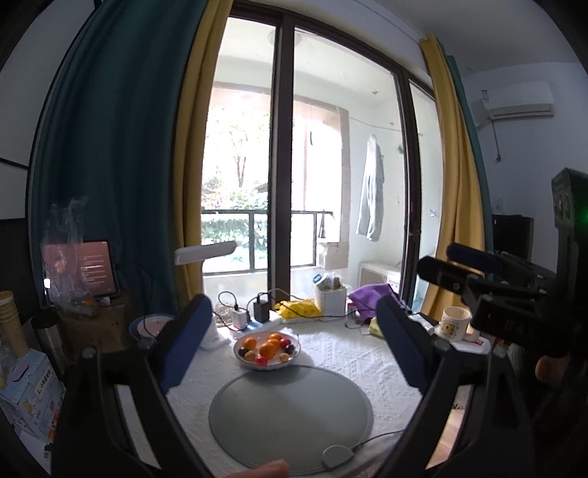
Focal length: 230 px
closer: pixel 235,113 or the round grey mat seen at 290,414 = round grey mat seen at 290,414
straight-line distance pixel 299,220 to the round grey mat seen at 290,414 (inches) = 30.8
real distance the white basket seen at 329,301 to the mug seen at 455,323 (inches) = 16.8
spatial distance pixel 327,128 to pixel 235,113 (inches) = 16.9
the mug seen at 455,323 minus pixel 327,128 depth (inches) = -17.2
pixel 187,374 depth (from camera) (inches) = 16.6
